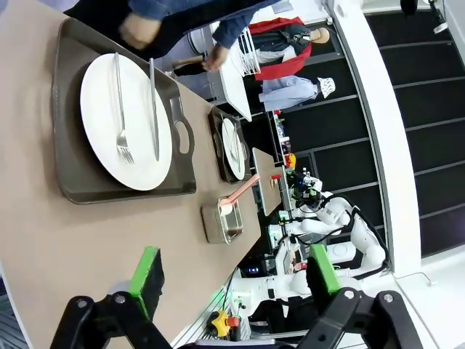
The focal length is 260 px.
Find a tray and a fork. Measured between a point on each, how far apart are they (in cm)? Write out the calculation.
Tray: at (216, 115), depth ≈ 97.8 cm
Fork: at (121, 143), depth ≈ 41.4 cm
Difference across the image ≈ 22.0 cm
Depth difference = 97.8 - 41.4 = 56.4 cm
Total distance = √(difference across the image² + depth difference²) = √(22.0² + 56.4²) = 60.5 cm
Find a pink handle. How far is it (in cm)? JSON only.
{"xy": [231, 199], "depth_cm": 72.0}
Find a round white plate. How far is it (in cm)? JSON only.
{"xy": [146, 174], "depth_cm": 45.6}
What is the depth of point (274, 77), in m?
2.594
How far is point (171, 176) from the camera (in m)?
0.574
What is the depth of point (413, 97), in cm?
362.1
